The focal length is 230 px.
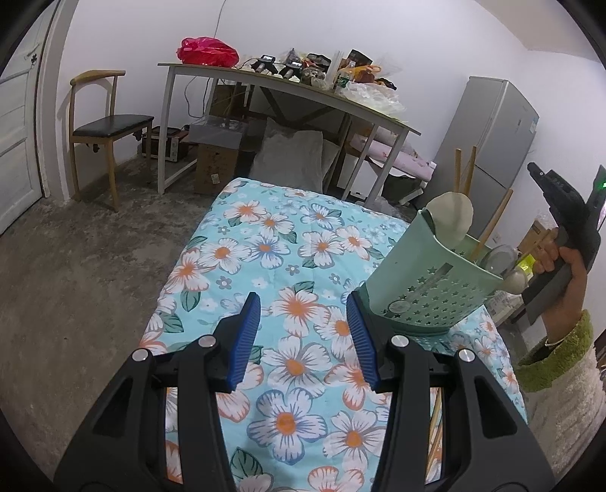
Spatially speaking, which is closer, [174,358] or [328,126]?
[174,358]

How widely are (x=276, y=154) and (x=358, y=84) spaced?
0.63 meters

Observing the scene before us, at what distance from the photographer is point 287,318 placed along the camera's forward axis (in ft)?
0.77

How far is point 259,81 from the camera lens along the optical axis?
30.43 inches

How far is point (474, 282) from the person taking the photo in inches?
8.01

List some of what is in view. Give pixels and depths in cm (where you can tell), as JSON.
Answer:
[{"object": "floral tablecloth", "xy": [287, 265], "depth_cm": 30.1}, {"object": "cluttered long table", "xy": [287, 87], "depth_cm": 78.4}, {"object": "pale green perforated utensil holder", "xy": [428, 287], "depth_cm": 21.5}, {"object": "wooden chair", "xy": [106, 125]}, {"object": "pale spoon", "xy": [454, 215], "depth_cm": 20.9}]

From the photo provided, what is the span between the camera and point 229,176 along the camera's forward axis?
120.6 centimetres

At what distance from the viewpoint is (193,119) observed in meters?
1.58

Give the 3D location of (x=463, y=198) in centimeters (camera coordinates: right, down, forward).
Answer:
(16.5, -4.4, 19.8)

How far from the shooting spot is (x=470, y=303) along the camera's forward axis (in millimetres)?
236

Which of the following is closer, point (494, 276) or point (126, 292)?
point (494, 276)

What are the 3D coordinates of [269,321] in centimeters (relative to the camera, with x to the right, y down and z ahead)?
(-3.6, 8.2, 22.6)

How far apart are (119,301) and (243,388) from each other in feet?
2.42

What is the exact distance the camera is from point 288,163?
1.39 meters

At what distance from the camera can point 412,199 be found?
7.402 feet

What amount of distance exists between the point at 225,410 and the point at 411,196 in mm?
2324

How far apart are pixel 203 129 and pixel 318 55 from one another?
1293 mm

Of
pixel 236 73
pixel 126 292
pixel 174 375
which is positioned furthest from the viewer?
pixel 236 73
